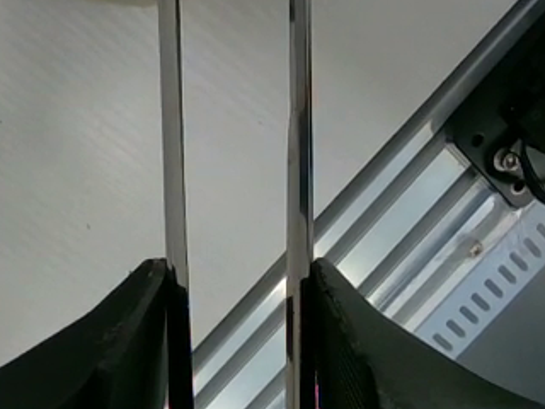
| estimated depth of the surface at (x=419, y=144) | 343 mm |
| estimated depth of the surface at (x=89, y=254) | 305 mm |
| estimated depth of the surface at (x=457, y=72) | 336 mm |
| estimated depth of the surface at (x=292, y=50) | 301 mm |
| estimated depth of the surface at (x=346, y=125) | 325 mm |
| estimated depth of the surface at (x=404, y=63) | 323 mm |
